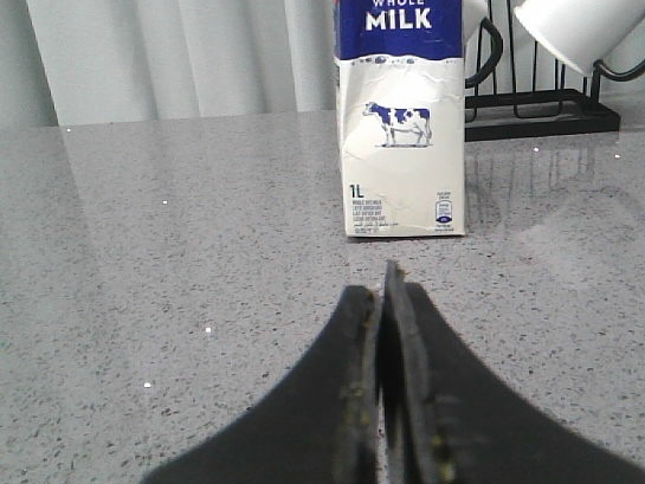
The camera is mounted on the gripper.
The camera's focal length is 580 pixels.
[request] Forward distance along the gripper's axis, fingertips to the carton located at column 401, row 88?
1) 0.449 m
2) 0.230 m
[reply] 2
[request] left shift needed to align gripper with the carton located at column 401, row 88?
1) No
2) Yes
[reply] 1
